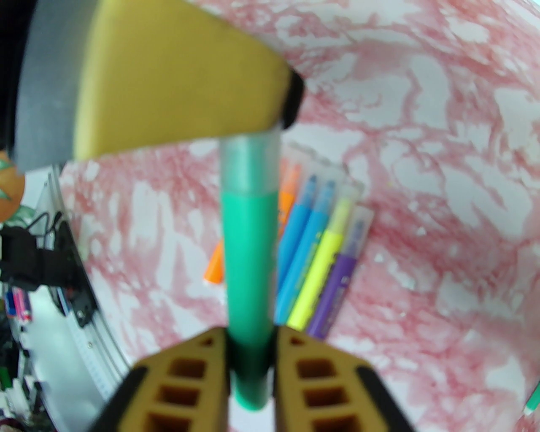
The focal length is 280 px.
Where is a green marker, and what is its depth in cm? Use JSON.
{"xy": [250, 158], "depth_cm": 5.8}
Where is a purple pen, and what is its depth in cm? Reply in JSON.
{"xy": [330, 300], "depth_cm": 18.2}
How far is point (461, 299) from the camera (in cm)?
14.4
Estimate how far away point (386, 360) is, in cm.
16.0
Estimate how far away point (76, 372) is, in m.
0.344
